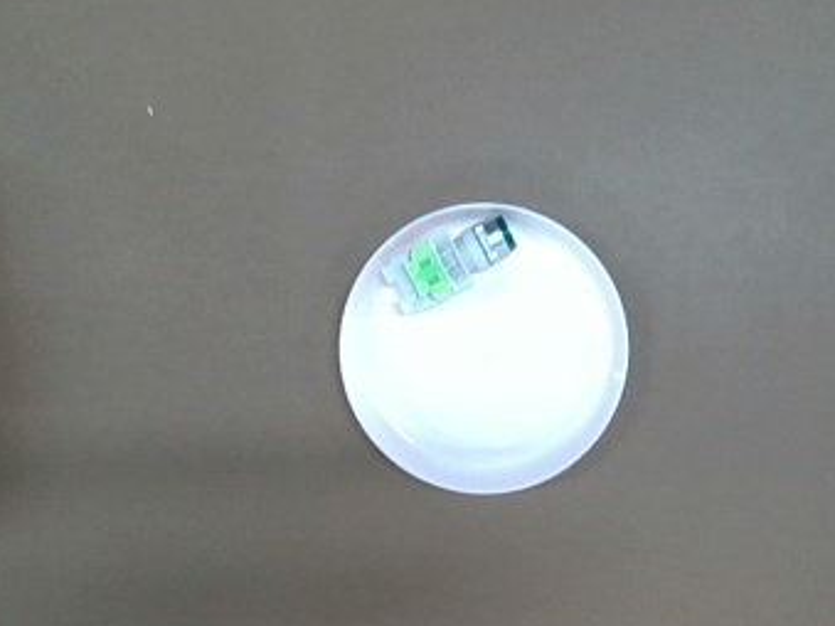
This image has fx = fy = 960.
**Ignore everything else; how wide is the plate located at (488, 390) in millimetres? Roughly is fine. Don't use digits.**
one hundred eighty-three millimetres

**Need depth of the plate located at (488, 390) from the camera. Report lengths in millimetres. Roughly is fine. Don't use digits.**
six hundred twenty-five millimetres

